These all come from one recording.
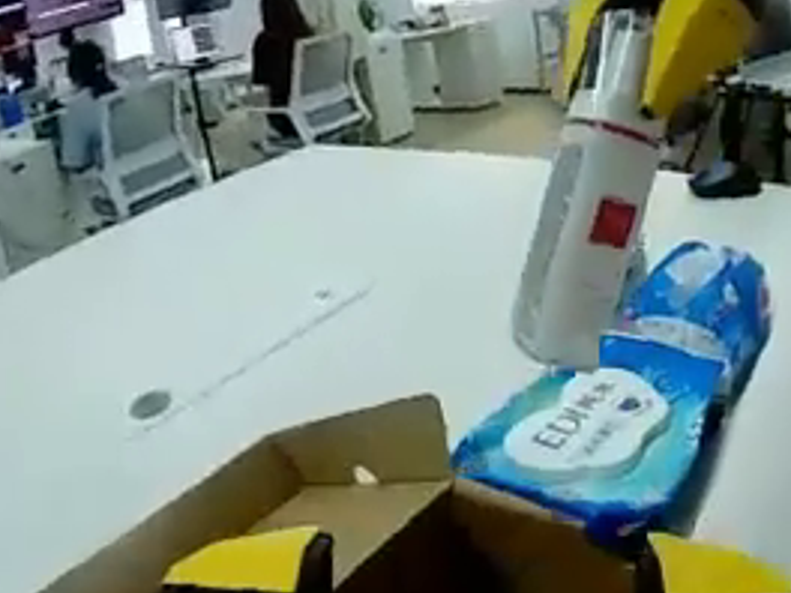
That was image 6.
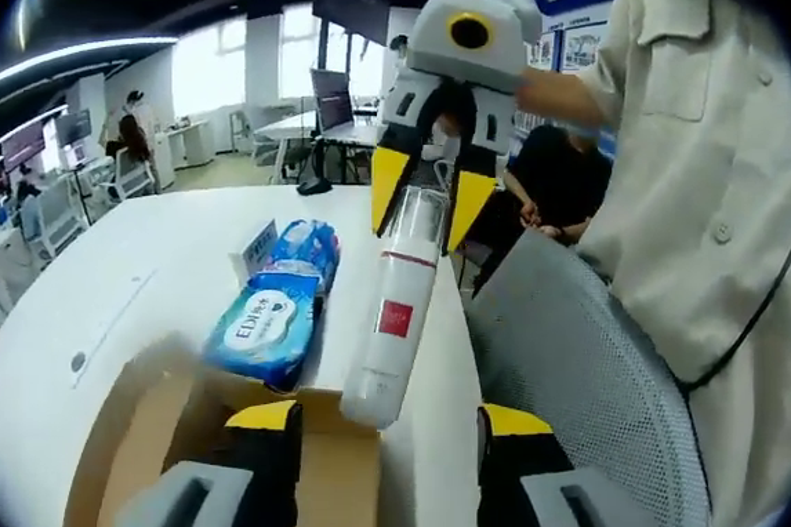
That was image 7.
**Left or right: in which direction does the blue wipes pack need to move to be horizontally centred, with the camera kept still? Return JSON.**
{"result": "right"}

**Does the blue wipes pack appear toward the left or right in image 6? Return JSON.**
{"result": "right"}

